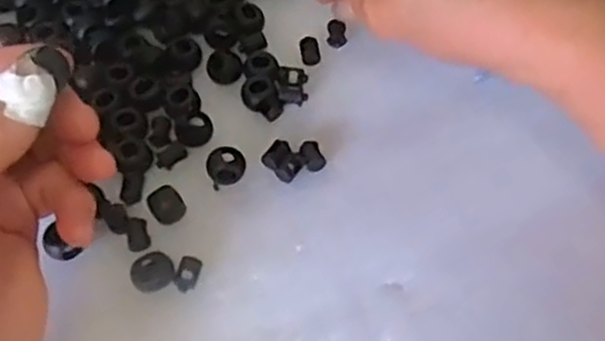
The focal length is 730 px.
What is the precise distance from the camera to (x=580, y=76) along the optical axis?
0.894 feet

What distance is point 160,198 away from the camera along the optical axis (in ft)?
1.065

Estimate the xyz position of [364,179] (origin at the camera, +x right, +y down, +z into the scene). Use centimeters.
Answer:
(2.9, 0.4, 34.0)

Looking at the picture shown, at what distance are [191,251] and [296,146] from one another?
6.9 cm

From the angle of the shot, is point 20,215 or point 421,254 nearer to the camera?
point 20,215

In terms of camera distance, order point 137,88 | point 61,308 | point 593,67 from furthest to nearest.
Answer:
point 137,88 → point 61,308 → point 593,67

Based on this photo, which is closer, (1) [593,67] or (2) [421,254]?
(1) [593,67]

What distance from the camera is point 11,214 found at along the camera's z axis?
0.287 meters

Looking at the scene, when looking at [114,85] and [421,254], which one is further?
[114,85]

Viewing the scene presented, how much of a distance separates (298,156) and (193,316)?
0.087 meters

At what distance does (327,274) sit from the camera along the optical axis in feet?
1.049

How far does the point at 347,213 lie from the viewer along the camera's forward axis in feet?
1.094

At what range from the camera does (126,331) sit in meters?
0.305

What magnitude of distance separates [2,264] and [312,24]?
194 millimetres

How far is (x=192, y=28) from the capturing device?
0.373m

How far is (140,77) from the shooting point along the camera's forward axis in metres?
0.361

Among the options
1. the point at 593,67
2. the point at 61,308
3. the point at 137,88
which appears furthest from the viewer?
the point at 137,88

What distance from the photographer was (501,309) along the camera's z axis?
0.309 meters

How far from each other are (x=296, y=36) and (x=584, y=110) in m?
0.156

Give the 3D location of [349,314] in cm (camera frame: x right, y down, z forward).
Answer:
(2.0, 6.1, 31.1)

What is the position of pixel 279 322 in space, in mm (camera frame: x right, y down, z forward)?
(-9, 63, 308)

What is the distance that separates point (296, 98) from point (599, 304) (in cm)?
16.8

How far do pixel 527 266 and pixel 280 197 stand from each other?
0.375ft
